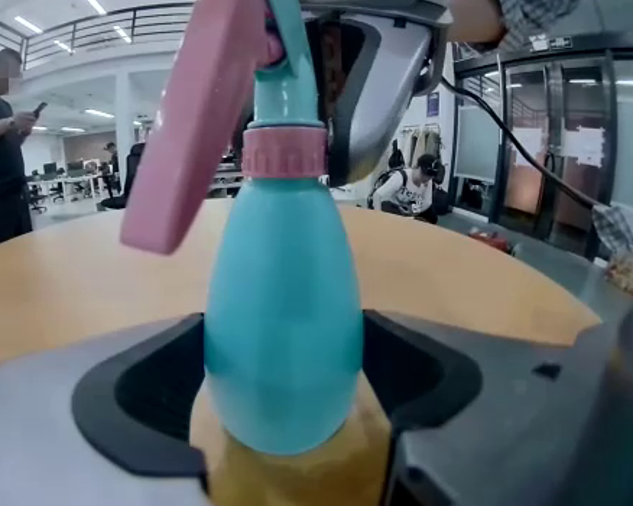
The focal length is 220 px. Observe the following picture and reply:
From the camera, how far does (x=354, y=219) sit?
1.809 feet

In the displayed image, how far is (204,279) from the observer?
0.25 metres

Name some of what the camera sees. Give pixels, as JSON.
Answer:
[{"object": "spray bottle", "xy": [283, 317]}, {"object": "ribbed pink collar", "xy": [286, 149]}]

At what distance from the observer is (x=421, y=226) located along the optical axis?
50.9 centimetres

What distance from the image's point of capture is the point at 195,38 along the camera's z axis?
0.03 m

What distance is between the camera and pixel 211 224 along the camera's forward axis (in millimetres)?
440

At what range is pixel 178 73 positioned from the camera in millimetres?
33

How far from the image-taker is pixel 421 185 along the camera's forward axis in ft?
5.52

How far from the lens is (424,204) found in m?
1.76

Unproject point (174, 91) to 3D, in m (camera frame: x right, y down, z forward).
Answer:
(-0.032, -0.036, 0.034)
